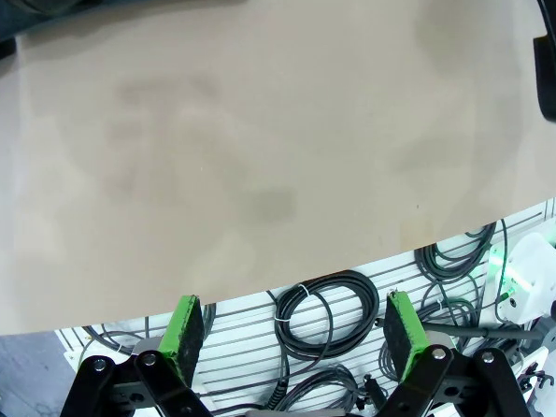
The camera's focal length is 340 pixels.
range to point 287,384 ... 56 centimeters
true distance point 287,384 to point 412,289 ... 29 centimeters
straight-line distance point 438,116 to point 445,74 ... 5 centimeters
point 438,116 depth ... 31 centimeters
